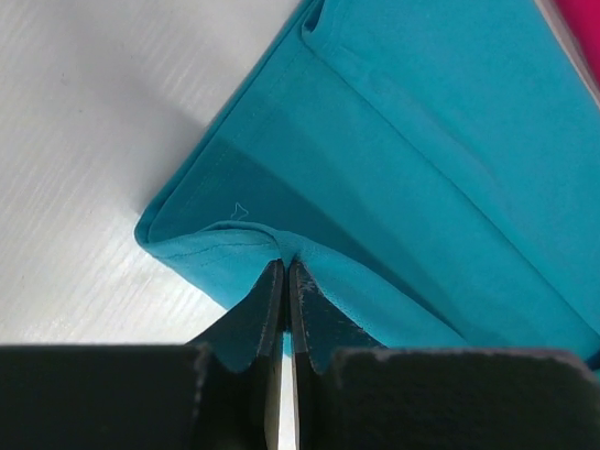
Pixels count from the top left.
Question: Is it the case that the magenta-pink shirt at (597, 25) is closer to the camera than the spot at (556, 182)? (Y/N)
Answer: Y.

Question: Give an estimate of the distance between the magenta-pink shirt at (597, 25) and the spot at (556, 182). Give it in centimetres. Tell me briefly.
Answer: Close to 9.0 centimetres.

Question: Does the camera see the spot at (121, 322) at a greater distance than the spot at (102, 4)? (Y/N)
Answer: Y.

Question: Depth reading at the spot at (407, 335), in centimetres? Tell me briefly.
Answer: 28.0 centimetres, roughly.

Question: From the camera's point of view, which is nearer: the spot at (458, 105) or the spot at (490, 295)? Answer in a sentence.
Answer: The spot at (458, 105) is in front.

